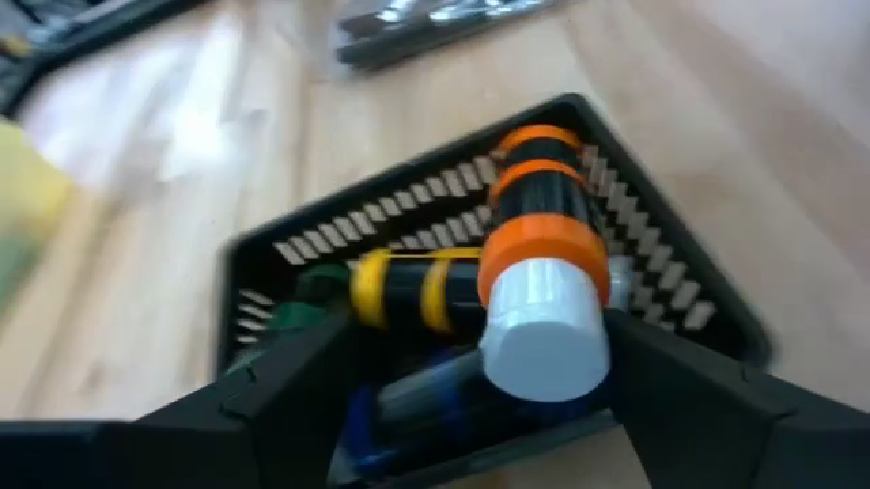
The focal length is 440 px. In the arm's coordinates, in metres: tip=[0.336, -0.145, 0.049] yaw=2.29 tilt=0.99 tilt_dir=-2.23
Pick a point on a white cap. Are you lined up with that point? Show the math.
White cap: at (547, 333)
Going straight down, the gripper lands at: (479, 325)
Error right in the image ≈ 0.016 m
Error up in the image ≈ -0.010 m
Image right, in the arm's axes = (cos(yaw), sin(yaw)) = (cos(2.29), sin(2.29)) = (-0.659, 0.752)
Image up, in the arm's axes = (-sin(yaw), cos(yaw)) = (-0.752, -0.659)
Move = error right * image right + error up * image up = 0.016 * (-0.659, 0.752) + (-0.010) * (-0.752, -0.659) = (-0.003, 0.019) m
Target = tip + move = (0.336, -0.145) + (-0.003, 0.019) = (0.333, -0.126) m
Length of the move = sqrt((-0.003)^2 + 0.019^2) = 0.019 m
Lined up (within 0.02 m)? 0.019 < 0.02, so yes
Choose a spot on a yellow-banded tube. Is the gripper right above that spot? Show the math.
Yellow-banded tube: at (408, 288)
Going straight down, the gripper lands at: (479, 325)
Error right in the image ≈ -0.033 m
Error up in the image ≈ 0.035 m
Image right, in the arm's axes = (cos(yaw), sin(yaw)) = (cos(2.29), sin(2.29)) = (-0.659, 0.752)
Image up, in the arm's axes = (-sin(yaw), cos(yaw)) = (-0.752, -0.659)
Move = error right * image right + error up * image up = -0.033 * (-0.659, 0.752) + 0.035 * (-0.752, -0.659) = (-0.005, -0.048) m
Target = tip + move = (0.336, -0.145) + (-0.005, -0.048) = (0.331, -0.193) m
Length of the move = sqrt((-0.005)^2 + (-0.048)^2) = 0.048 m
Lined up (within 0.02 m)? 0.048 >= 0.02, so no
